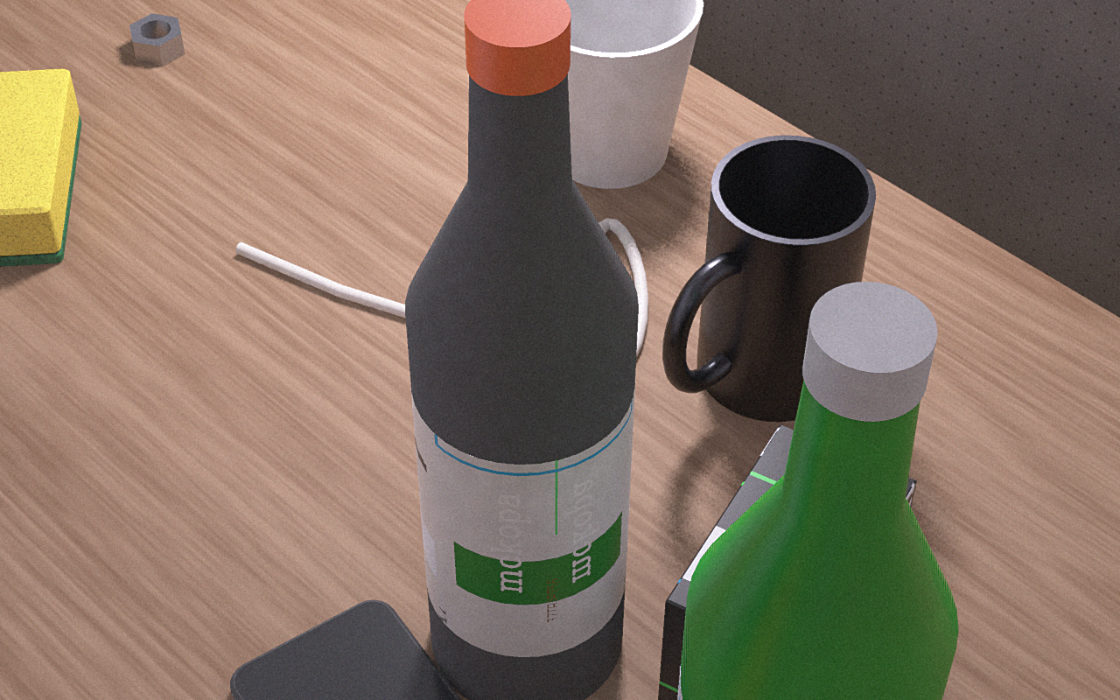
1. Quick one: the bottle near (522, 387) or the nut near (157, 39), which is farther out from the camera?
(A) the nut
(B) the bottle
A
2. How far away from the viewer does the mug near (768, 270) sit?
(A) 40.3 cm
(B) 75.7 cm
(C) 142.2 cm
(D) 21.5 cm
B
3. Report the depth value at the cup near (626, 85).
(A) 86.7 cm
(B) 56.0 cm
A
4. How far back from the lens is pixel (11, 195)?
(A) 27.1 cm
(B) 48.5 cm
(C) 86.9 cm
C
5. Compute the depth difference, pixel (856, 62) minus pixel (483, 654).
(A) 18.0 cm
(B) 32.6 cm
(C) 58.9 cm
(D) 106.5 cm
B
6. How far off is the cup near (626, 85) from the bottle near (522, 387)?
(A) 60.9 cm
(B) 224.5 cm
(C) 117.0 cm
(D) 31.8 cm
D
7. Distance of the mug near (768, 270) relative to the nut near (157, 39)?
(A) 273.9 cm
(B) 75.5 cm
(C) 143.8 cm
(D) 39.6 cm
D
